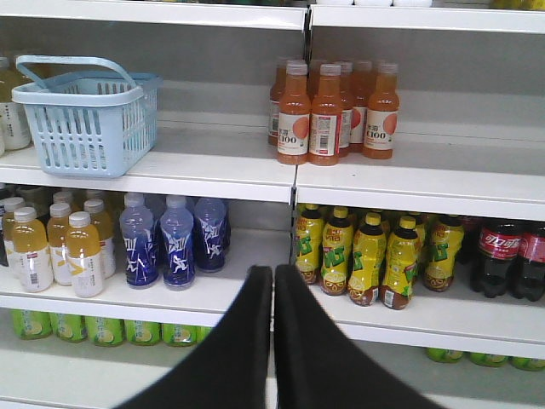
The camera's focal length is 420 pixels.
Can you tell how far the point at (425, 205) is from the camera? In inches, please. around 29.6 inches
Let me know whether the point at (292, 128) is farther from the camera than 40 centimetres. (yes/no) yes
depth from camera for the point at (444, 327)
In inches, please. around 34.3 inches
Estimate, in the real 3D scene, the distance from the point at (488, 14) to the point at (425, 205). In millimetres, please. around 316 millimetres
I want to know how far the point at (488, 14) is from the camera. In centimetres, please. around 61.6 centimetres
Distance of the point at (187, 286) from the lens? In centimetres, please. around 96.2 centimetres
